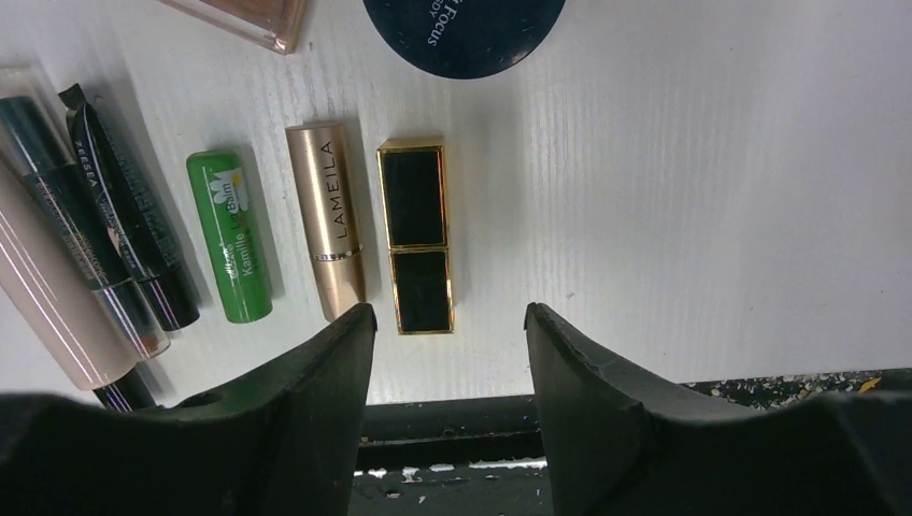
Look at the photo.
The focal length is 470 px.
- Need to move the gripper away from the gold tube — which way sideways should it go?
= right
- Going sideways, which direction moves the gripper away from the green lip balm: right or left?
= right
